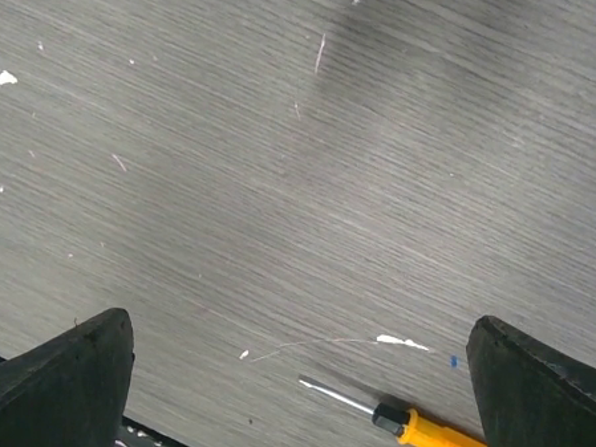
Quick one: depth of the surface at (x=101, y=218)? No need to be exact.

0.30 m

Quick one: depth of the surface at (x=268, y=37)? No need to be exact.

0.24 m

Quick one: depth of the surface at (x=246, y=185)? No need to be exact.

0.27 m

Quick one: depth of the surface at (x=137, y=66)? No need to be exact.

0.26 m

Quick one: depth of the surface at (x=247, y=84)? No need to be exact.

0.25 m

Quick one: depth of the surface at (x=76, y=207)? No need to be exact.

0.30 m

